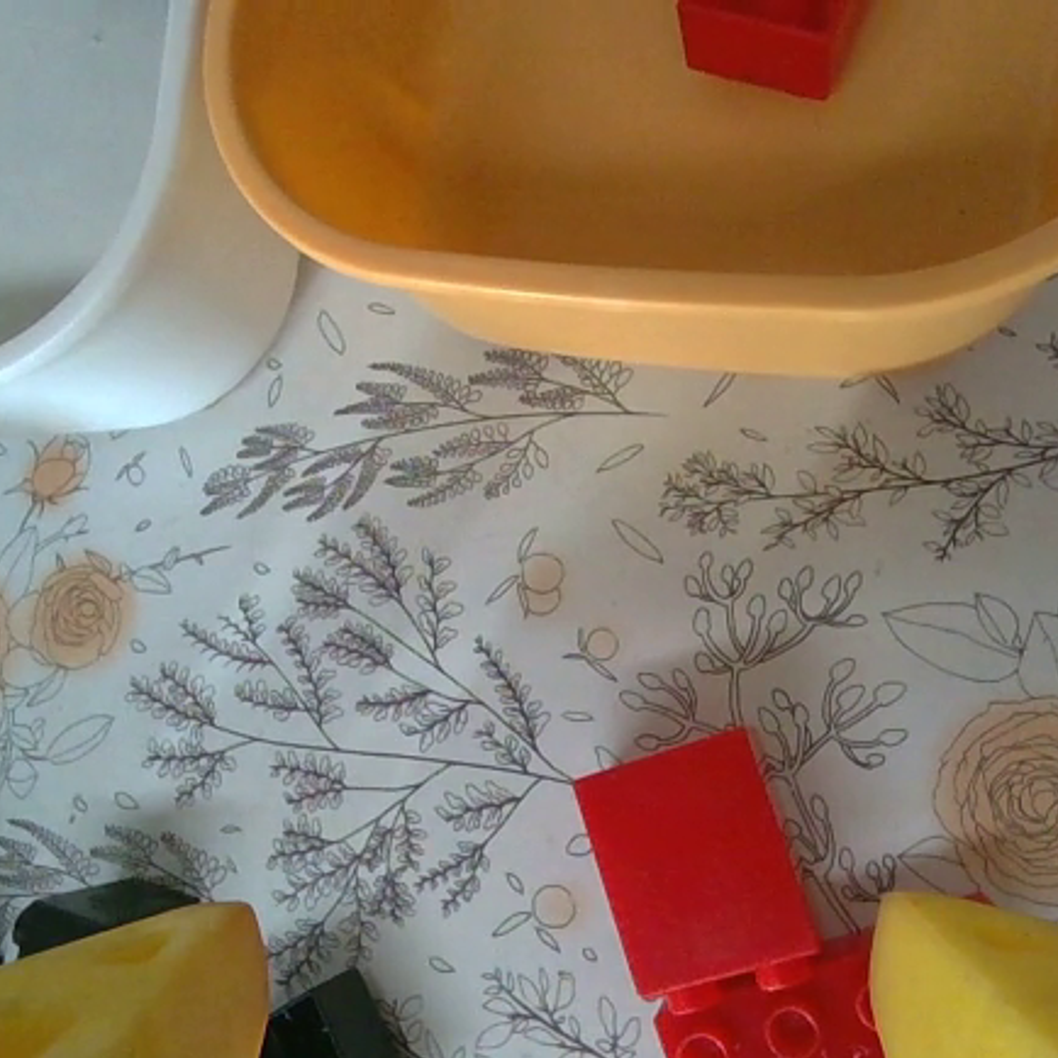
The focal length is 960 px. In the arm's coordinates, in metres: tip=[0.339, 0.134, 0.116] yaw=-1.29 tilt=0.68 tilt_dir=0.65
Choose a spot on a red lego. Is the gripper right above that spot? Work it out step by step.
Red lego: at (705, 895)
Where the gripper would land: (682, 870)
Offset right in the picture ~ 0.003 m
Offset up in the picture ~ -0.004 m
Picture right, in the arm's axes = (cos(yaw), sin(yaw)) = (cos(-1.29), sin(-1.29)) = (0.277, -0.961)
Picture up, in the arm's axes = (-sin(yaw), cos(yaw)) = (0.961, 0.277)
Move = offset right * picture right + offset up * picture up = 0.003 * (0.277, -0.961) + (-0.004) * (0.961, 0.277) = (-0.003, -0.004) m
Goal = tip + move = (0.339, 0.134) + (-0.003, -0.004) = (0.336, 0.130) m
Distance to move = sqrt((-0.003)**2 + (-0.004)**2) = 0.005 m
Lined up (within 0.02 m)? 0.005 < 0.02, so yes
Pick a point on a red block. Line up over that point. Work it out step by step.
Red block: at (786, 47)
Where the gripper would land: (682, 870)
Offset right in the picture ~ 0.026 m
Offset up in the picture ~ 0.156 m
Picture right, in the arm's axes = (cos(yaw), sin(yaw)) = (cos(-1.29), sin(-1.29)) = (0.277, -0.961)
Picture up, in the arm's axes = (-sin(yaw), cos(yaw)) = (0.961, 0.277)
Move = offset right * picture right + offset up * picture up = 0.026 * (0.277, -0.961) + 0.156 * (0.961, 0.277) = (0.157, 0.018) m
Goal = tip + move = (0.339, 0.134) + (0.157, 0.018) = (0.496, 0.152) m
Distance to move = sqrt(0.157**2 + 0.018**2) = 0.158 m
Lined up already (within 0.02 m)? 0.158 >= 0.02, so no
